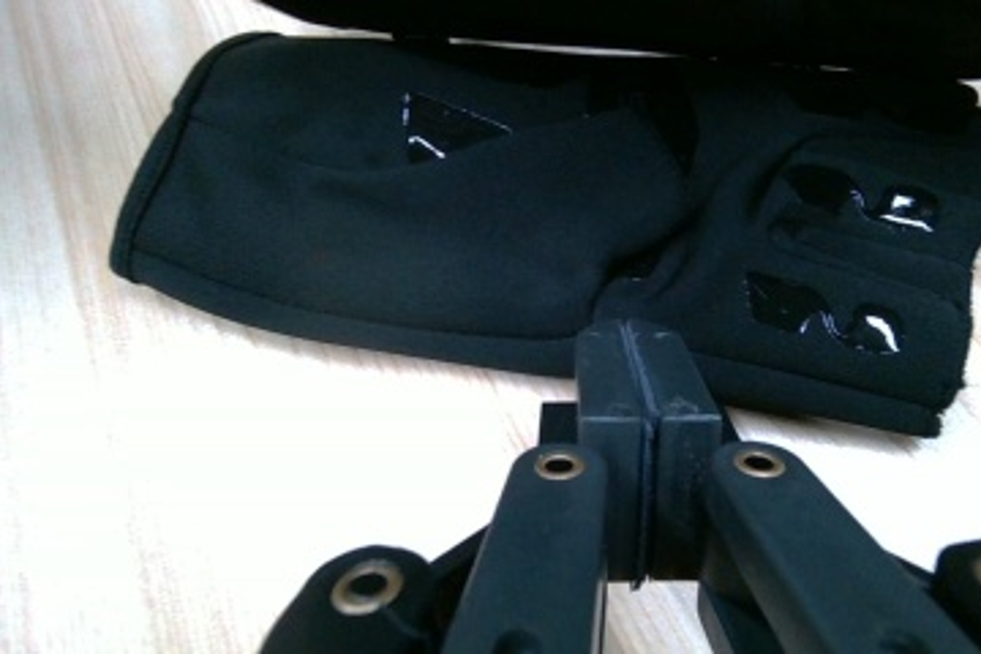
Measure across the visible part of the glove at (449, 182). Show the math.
True span ~ 17.5 cm
Edges: (157, 137), (968, 264)
Span in pixels = sqrt((968 - 157)**2 + (264 - 137)**2) = 821 px
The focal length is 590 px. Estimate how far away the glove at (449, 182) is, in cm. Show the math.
Depth = focal length * true span / span in pixels = 590 * 17.5 / 821 = 12.6 cm
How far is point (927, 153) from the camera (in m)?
0.125
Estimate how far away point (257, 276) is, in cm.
13.2
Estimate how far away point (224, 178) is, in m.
0.134
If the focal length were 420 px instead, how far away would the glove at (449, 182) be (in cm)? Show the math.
Depth = focal length * true span / span in pixels = 420 * 17.5 / 821 = 9.0 cm
